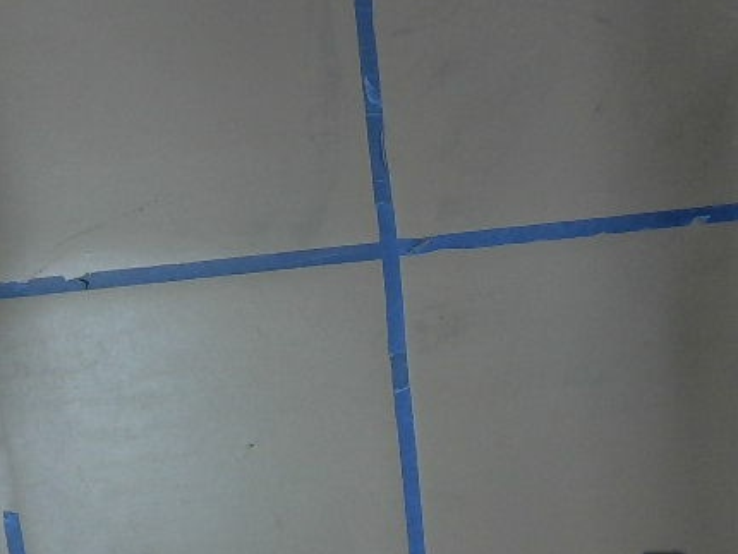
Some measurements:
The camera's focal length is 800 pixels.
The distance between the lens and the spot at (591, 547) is 493 millimetres.
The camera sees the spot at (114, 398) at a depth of 472 millimetres.
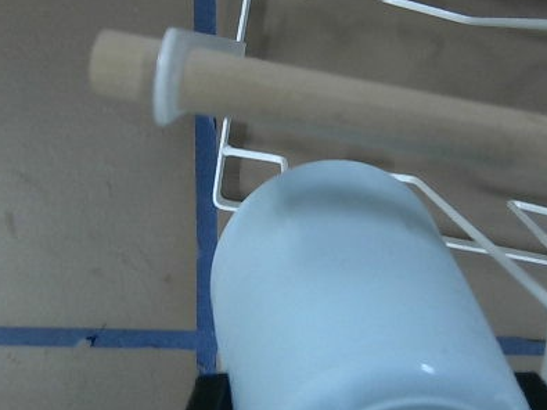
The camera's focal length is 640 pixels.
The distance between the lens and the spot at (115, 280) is 325 millimetres.
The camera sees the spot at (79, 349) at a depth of 334 millimetres.
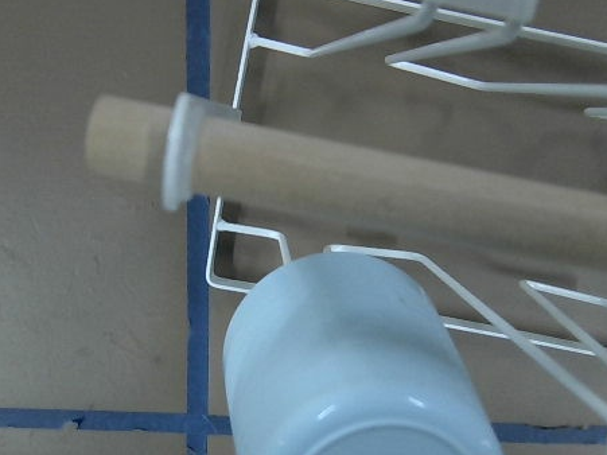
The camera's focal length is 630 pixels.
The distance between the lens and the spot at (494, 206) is 107 millimetres.
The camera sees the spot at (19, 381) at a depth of 288 millimetres.
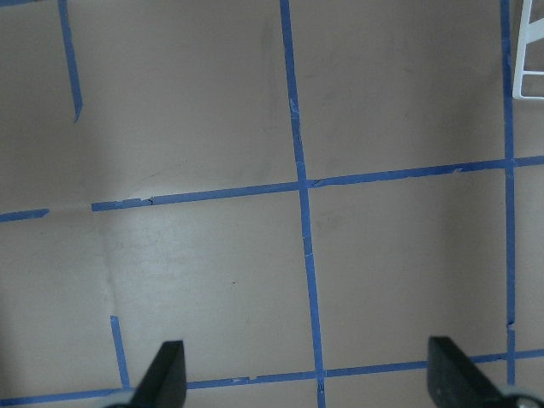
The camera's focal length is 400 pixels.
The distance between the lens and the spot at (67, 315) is 493 millimetres.
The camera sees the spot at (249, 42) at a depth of 441 millimetres.
